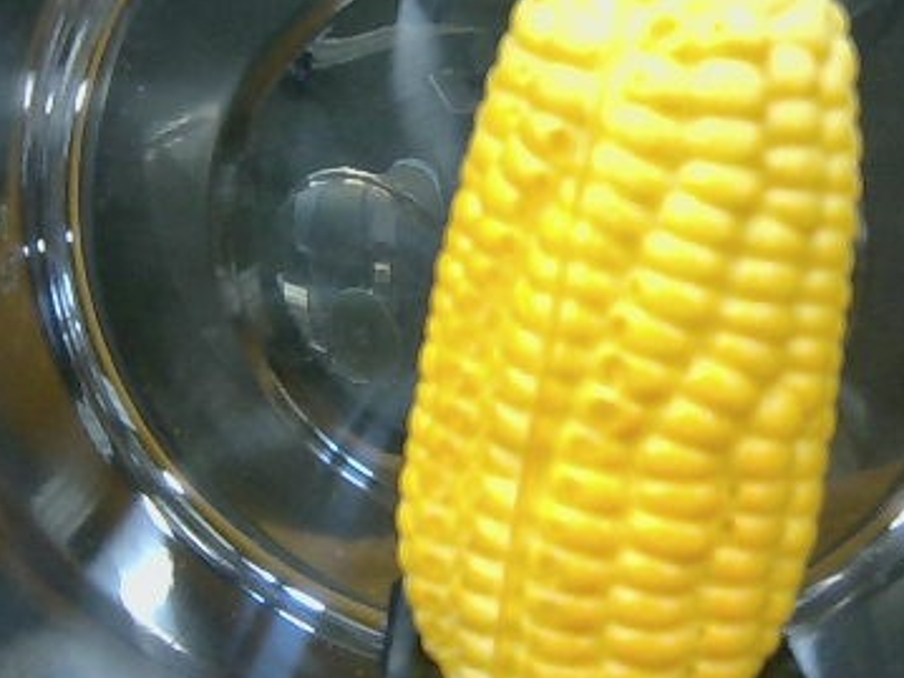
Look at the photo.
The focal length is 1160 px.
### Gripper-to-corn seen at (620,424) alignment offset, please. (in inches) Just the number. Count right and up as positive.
0.0, 1.7

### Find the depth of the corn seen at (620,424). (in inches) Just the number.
4.4

